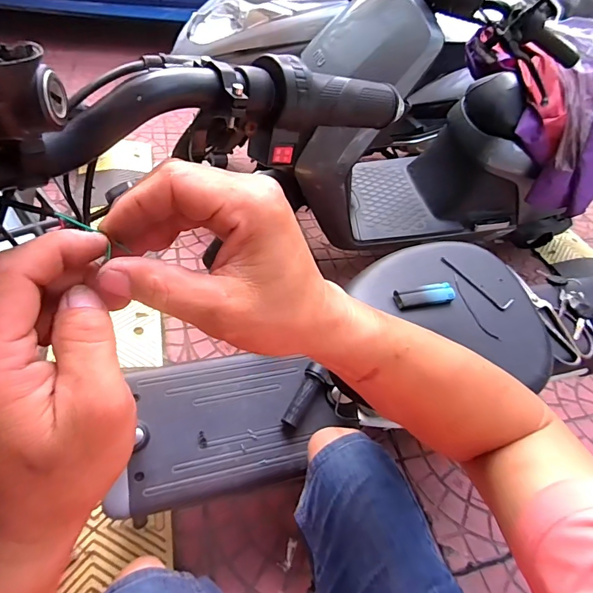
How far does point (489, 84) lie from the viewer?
3.695 feet

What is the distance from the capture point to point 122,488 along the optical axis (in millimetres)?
695

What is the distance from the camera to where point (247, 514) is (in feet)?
2.995

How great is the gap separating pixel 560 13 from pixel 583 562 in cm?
205.6

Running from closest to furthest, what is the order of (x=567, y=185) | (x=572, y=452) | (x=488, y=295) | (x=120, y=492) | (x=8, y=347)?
(x=8, y=347) < (x=572, y=452) < (x=488, y=295) < (x=120, y=492) < (x=567, y=185)

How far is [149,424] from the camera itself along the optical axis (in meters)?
0.736

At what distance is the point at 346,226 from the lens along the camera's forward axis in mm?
1180

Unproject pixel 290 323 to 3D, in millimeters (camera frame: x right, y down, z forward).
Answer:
(-3, 14, 216)

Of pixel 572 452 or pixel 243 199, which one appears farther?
pixel 572 452

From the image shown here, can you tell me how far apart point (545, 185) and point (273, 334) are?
129.4 centimetres

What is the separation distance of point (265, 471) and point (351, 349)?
589mm

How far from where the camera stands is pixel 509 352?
1.627 ft

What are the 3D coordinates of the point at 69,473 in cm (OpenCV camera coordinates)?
(-9.8, 7.6, 17.5)

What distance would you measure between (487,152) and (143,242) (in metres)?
1.213

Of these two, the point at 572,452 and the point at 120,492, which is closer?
the point at 572,452

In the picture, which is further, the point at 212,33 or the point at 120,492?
the point at 212,33

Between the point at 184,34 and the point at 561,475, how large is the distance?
59.63 inches

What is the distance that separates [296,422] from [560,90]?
3.557 feet

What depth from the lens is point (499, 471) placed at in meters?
0.323

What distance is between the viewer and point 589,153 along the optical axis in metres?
1.120

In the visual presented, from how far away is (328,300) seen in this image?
24.1cm

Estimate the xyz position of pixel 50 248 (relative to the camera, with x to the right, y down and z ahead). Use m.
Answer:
(-0.109, -0.021, 0.175)

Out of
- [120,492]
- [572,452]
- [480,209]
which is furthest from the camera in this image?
[480,209]
